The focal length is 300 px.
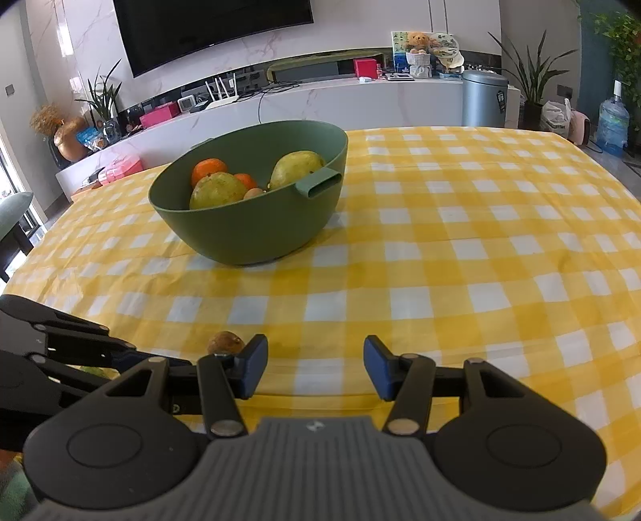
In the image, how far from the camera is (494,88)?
106.8 centimetres

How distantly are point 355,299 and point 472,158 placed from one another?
0.299 m

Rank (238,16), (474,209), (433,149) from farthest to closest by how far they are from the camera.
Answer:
(238,16), (433,149), (474,209)

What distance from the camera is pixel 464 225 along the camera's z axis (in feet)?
0.868

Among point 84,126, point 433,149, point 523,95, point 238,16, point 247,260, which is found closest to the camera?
point 247,260

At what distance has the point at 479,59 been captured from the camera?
1330mm

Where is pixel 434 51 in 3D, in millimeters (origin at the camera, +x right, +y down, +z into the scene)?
(694, -1278, 1308)

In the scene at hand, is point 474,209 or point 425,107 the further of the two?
point 425,107

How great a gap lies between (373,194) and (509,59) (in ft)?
6.491

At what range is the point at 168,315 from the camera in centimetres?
23.9

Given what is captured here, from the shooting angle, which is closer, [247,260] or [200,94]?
[247,260]

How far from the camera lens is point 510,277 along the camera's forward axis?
0.209 metres

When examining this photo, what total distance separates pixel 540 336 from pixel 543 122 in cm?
202.5

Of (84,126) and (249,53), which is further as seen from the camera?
(84,126)

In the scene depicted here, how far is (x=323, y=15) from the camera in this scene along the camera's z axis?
1260mm

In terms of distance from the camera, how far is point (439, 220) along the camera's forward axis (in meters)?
0.275

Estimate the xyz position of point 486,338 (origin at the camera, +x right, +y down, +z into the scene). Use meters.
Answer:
(0.116, 0.047, 0.177)

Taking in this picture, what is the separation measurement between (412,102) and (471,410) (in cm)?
171.5

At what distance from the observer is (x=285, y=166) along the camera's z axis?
28.0 centimetres

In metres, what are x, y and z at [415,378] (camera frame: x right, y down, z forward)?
(0.028, 0.031, 0.079)

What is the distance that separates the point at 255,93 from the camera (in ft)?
4.978

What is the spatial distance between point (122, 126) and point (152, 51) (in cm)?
65.9
